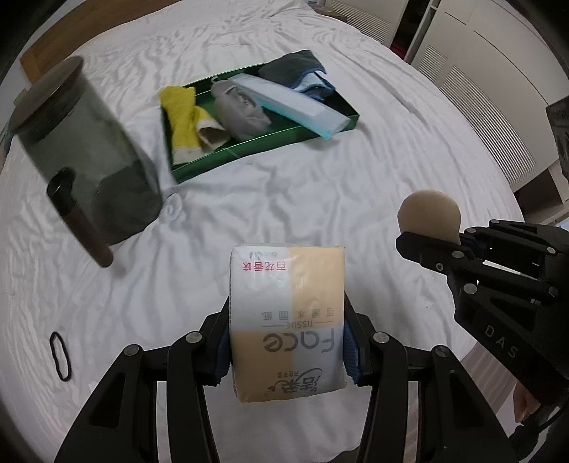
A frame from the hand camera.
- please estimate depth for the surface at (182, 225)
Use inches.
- about 9.7 in
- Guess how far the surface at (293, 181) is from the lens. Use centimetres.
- about 27.1 cm
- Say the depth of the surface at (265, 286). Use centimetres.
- about 8.7 cm
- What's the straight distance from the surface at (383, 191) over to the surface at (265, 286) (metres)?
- about 0.252 m
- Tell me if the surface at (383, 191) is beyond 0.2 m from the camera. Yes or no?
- yes
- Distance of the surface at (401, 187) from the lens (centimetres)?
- about 27.9 cm
